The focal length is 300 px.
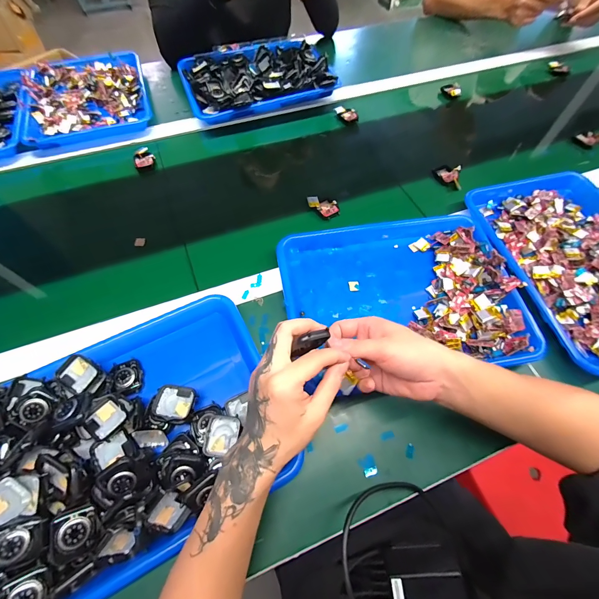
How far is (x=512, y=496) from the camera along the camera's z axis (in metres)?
0.588

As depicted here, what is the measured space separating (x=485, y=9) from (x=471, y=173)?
0.604 metres

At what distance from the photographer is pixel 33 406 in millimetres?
324

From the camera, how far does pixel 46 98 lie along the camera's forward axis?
0.635 meters

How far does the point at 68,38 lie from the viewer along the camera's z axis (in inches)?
66.11

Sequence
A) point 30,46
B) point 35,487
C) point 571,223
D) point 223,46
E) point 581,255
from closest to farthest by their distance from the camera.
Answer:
point 35,487
point 581,255
point 571,223
point 223,46
point 30,46

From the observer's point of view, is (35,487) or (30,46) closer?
(35,487)

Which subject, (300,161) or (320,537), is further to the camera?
(300,161)

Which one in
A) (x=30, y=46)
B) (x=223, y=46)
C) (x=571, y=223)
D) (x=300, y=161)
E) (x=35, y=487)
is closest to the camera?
(x=35, y=487)

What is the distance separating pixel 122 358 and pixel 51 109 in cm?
60.6

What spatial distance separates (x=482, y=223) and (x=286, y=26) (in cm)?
80.5

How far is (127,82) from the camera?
65.6 cm

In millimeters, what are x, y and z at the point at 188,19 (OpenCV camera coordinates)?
(-266, -674, 709)

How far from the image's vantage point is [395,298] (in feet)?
1.452

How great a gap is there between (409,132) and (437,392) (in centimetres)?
64.8

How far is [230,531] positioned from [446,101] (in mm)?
901

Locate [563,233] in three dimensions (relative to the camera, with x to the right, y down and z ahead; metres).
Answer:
(0.414, -0.104, 0.462)

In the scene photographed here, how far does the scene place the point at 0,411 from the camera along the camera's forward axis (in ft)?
1.049

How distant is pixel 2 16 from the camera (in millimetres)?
1187

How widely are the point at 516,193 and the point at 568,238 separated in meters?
0.123

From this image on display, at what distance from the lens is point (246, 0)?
71.8 centimetres

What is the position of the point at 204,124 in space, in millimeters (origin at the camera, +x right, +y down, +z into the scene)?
(-202, -373, 628)

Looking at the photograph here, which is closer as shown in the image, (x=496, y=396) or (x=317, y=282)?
(x=496, y=396)
